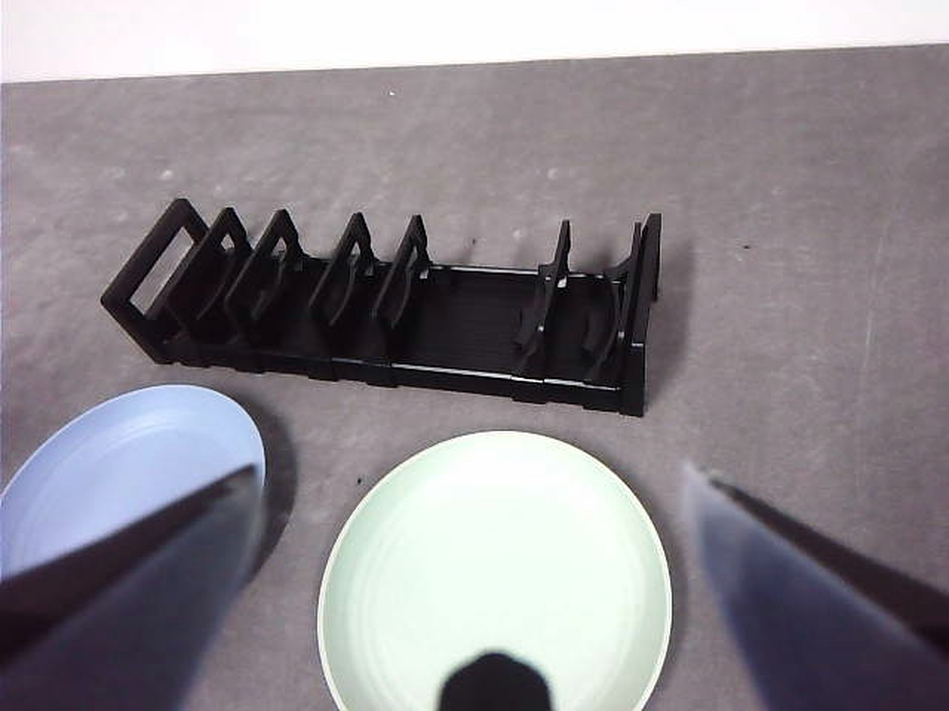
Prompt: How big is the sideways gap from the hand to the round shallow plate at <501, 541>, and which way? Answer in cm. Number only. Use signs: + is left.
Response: -1.1

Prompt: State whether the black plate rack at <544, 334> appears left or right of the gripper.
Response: right

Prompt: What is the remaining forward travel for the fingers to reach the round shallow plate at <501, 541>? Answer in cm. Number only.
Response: 23.3

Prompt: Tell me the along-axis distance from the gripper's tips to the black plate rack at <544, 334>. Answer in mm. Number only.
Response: 324

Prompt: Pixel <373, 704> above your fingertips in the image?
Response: no

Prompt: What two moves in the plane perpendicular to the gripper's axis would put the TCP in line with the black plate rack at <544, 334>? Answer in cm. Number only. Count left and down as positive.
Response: [-4.2, 8.3]

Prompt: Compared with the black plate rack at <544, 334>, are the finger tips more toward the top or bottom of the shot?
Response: bottom

